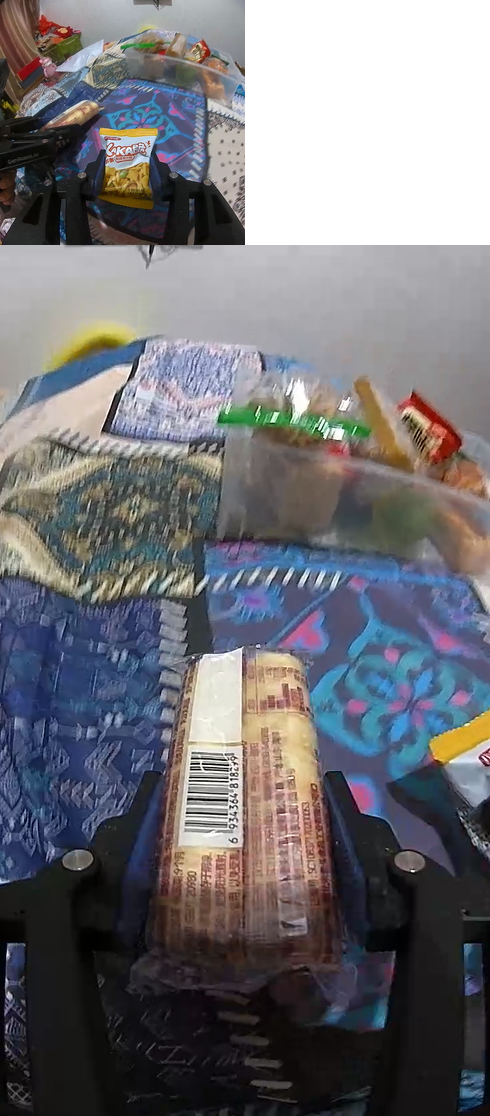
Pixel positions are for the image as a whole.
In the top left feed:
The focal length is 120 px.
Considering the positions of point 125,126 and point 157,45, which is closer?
point 125,126

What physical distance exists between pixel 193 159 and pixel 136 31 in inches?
57.68

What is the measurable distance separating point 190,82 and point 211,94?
5.3 cm

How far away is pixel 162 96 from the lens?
0.686ft

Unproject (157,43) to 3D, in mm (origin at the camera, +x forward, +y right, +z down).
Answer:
(209, 75, -176)

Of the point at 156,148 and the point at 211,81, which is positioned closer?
the point at 156,148

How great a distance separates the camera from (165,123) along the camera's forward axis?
16.5cm

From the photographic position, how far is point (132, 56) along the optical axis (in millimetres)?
225

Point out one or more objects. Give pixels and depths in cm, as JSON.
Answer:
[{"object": "zip bag", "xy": [151, 46], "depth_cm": 17.7}, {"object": "Kaka snack packet", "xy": [128, 162], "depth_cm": 10.1}]

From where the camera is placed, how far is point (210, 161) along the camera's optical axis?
0.360 ft

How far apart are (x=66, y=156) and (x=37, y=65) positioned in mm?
1068

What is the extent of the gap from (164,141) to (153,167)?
0.065 meters

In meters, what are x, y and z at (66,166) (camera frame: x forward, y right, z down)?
(0.142, -0.079, 0.062)

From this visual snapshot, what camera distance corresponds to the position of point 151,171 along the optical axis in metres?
0.091

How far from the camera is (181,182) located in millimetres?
62

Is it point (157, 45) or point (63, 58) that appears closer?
point (157, 45)

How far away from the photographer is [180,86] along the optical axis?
0.723 ft

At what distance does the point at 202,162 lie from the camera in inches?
4.38
